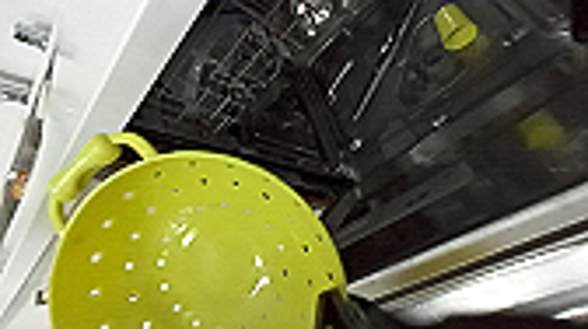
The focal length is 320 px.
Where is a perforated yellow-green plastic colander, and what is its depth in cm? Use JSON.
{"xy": [197, 246], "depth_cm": 17.3}
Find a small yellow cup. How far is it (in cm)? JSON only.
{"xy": [456, 26], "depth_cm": 67.2}
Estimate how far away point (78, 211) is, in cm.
14.5
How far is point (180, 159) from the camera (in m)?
0.152
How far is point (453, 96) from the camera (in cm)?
68.7
